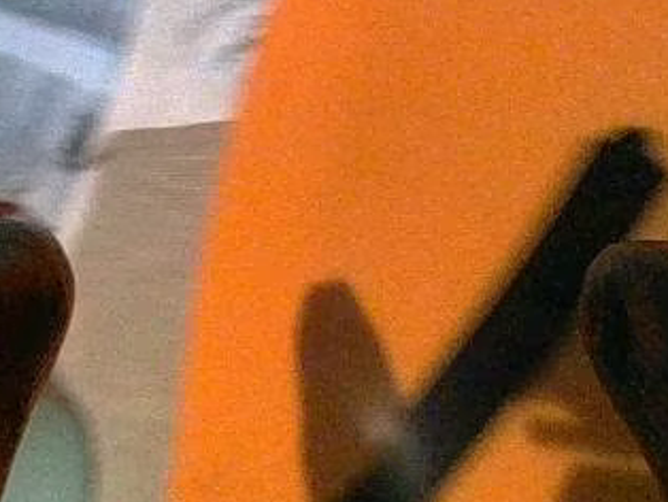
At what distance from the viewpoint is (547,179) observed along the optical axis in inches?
5.84

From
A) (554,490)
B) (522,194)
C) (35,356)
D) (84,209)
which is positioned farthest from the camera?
(84,209)

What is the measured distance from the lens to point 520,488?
5.25 inches

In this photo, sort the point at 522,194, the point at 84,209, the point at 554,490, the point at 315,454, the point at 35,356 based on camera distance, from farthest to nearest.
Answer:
the point at 84,209 > the point at 315,454 > the point at 522,194 > the point at 554,490 > the point at 35,356

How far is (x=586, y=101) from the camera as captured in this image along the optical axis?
0.481ft

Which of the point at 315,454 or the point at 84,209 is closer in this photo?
the point at 315,454

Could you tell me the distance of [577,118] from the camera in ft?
0.483

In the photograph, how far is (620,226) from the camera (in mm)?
136

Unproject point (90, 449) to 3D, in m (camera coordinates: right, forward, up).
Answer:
(-0.077, 0.273, -0.063)

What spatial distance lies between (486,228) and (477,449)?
0.038 metres

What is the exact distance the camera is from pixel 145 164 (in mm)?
317

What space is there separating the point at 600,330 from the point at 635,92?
5.2 cm

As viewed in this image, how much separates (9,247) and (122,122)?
28.0cm

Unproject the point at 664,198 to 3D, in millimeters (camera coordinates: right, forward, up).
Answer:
(49, 131, 8)

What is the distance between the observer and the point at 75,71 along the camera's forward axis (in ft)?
1.139

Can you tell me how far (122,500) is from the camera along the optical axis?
0.259 m

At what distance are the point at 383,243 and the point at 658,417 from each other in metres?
0.087

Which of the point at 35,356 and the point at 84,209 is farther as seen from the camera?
the point at 84,209

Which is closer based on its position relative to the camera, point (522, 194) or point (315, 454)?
point (522, 194)

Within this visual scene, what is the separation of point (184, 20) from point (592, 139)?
0.223 meters

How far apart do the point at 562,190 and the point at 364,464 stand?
0.200 feet

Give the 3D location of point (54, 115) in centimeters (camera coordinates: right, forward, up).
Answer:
(-11.5, 34.5, 5.5)

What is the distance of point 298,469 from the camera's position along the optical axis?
6.95 inches
